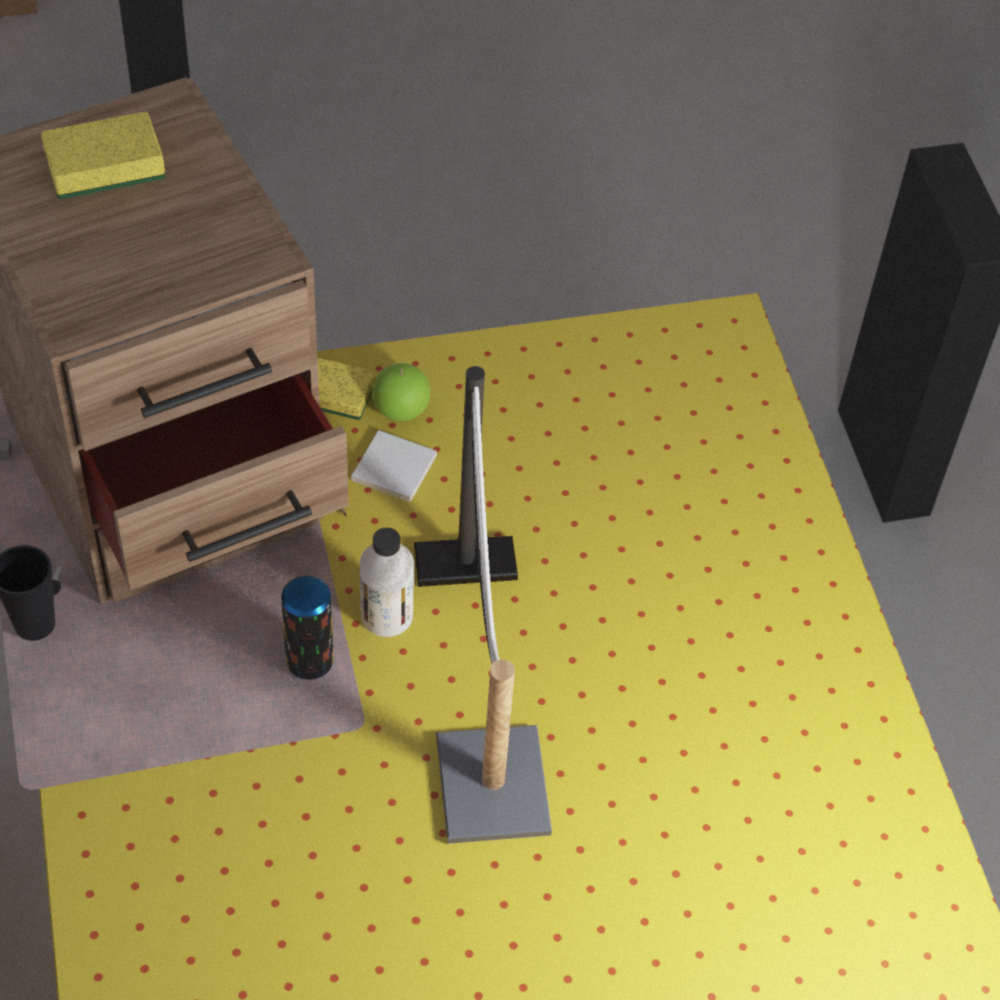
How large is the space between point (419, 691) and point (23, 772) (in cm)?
43.4

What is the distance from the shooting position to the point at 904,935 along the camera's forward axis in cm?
208.2

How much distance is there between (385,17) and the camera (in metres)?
4.314

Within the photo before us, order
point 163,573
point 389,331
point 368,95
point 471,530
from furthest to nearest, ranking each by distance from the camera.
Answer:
point 368,95, point 389,331, point 471,530, point 163,573

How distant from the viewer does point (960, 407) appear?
3.322 meters

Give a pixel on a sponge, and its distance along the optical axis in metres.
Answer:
(103, 155), 2.069 metres

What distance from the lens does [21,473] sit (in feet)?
7.835

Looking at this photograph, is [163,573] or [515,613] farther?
[515,613]

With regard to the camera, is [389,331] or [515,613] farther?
[389,331]

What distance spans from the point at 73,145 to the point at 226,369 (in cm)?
28.1

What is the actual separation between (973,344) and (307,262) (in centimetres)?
149.3

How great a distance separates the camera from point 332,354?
252.1 cm

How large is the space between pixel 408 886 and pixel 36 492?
671mm

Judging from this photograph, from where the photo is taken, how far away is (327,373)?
8.102ft

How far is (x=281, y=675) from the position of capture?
2.236 meters

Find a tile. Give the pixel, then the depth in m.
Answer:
[394, 466], 2.408 m

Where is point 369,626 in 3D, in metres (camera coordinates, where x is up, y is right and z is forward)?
(-0.142, -0.147, 2.270)

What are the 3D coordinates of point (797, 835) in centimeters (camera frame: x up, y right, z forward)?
(-35.7, 31.7, 214.6)

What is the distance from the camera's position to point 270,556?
7.651ft
